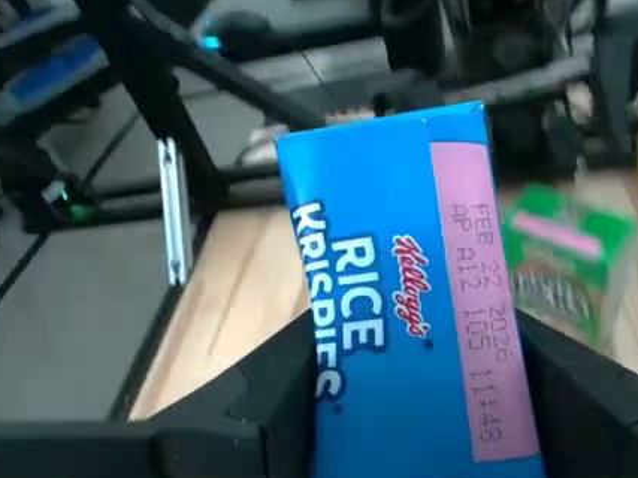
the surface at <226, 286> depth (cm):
52.1
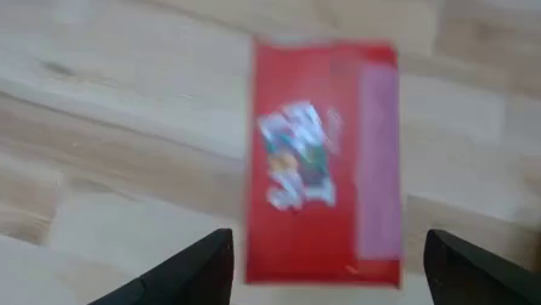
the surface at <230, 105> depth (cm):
21.9
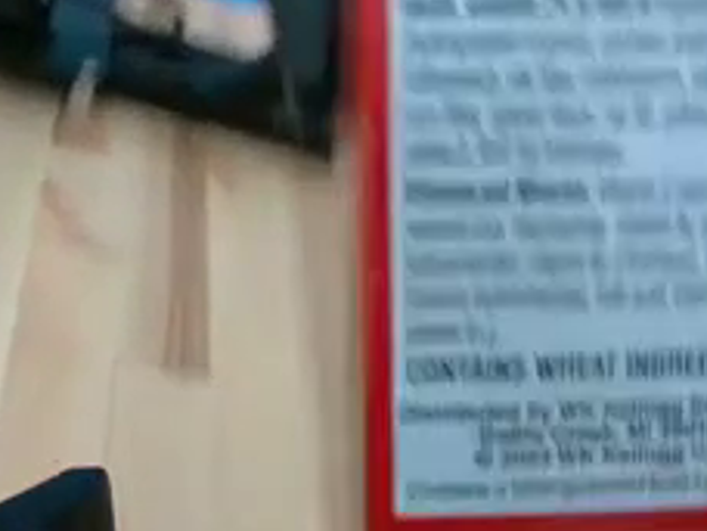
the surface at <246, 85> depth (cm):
65.6
